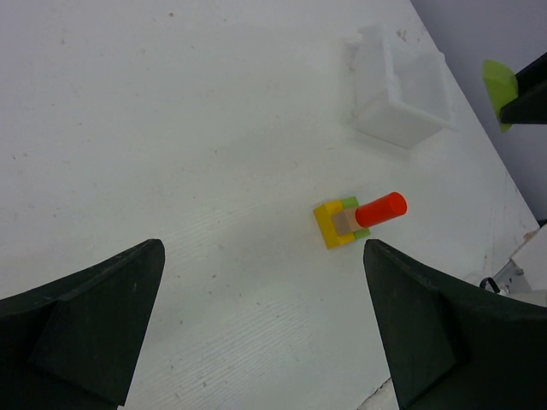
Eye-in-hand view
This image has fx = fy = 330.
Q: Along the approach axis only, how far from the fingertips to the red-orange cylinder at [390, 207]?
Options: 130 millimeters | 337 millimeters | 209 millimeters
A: 130 millimeters
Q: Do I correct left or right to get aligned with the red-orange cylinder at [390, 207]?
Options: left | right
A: right
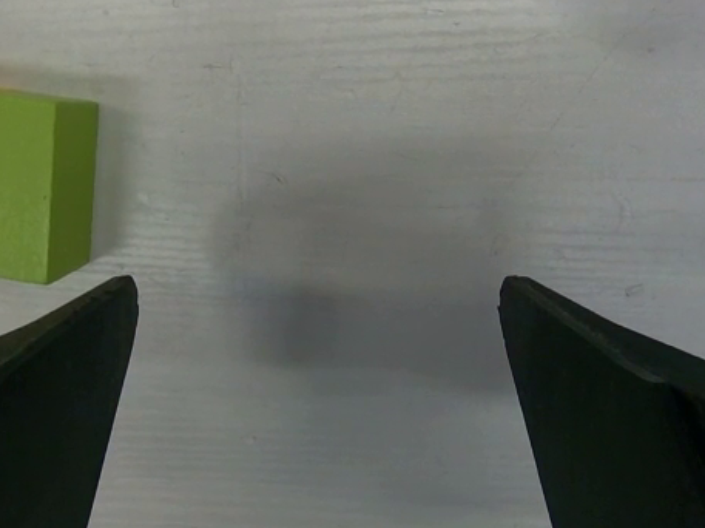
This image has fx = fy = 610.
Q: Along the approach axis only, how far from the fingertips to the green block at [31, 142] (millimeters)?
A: 30 millimeters
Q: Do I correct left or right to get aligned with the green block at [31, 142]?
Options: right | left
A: left
